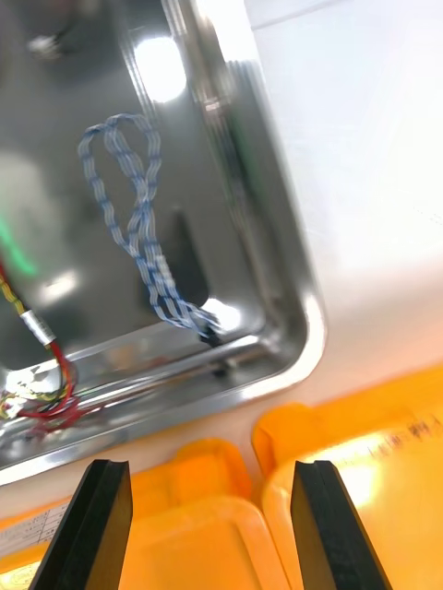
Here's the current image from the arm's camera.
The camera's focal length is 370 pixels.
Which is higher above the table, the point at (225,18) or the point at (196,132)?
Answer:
point at (225,18)
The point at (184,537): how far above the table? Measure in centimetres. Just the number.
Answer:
7
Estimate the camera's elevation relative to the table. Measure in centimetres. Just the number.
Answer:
23
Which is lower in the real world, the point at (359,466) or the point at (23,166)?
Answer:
point at (23,166)
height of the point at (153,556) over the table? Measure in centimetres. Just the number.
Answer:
7
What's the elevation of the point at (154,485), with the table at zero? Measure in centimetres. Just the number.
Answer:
2
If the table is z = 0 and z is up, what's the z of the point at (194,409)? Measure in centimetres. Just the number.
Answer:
3
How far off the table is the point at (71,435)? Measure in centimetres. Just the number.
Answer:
2
